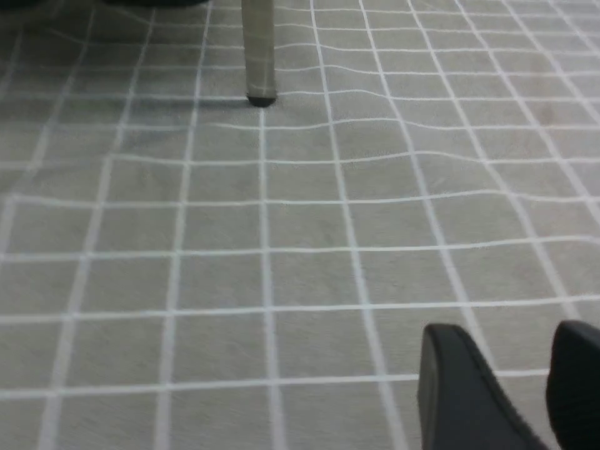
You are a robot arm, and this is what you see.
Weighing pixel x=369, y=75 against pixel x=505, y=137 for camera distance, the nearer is pixel x=505, y=137.
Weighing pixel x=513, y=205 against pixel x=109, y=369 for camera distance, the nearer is pixel x=109, y=369.
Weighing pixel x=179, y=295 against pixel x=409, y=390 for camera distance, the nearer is pixel x=409, y=390.
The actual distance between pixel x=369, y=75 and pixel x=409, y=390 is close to 27.3 centimeters.
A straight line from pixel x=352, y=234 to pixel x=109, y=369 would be 14.6 centimeters long.
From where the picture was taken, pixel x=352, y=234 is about 31.8 centimeters away.
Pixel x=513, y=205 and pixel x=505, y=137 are 7.2 centimeters apart.
